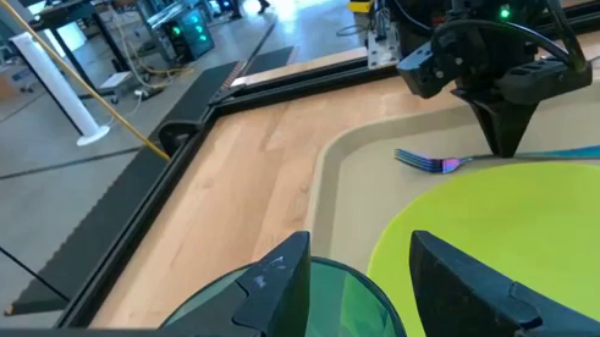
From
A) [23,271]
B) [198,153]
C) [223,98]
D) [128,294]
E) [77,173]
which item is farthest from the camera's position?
[77,173]

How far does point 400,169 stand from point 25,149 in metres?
4.356

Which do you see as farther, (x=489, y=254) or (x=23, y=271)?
(x=23, y=271)

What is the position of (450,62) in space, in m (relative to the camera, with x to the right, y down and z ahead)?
(0.124, -0.087, 0.322)

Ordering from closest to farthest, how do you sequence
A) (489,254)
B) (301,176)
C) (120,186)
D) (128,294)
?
1. (489,254)
2. (128,294)
3. (301,176)
4. (120,186)

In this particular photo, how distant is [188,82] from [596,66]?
386.8 cm

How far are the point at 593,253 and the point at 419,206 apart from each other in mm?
129

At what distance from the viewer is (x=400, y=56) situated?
632 mm

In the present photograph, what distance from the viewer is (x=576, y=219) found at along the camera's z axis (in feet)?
0.947

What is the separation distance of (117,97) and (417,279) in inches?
184.01

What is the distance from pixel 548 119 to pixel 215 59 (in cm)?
426.5

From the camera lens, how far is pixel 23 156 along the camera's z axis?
3.706m

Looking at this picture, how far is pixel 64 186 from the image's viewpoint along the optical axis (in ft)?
9.490

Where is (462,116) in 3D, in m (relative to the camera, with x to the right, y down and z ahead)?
(0.191, -0.061, 0.456)

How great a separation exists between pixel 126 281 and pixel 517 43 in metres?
0.439

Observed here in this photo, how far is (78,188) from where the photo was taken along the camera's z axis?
9.178 feet

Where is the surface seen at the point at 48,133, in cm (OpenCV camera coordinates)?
(-248.2, -33.8, 406.9)

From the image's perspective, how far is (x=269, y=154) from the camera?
0.558m

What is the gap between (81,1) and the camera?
3.831m

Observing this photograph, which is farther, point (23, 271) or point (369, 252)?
point (23, 271)

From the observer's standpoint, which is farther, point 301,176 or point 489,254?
point 301,176

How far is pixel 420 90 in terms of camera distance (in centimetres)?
32.8

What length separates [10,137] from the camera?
4.329 m
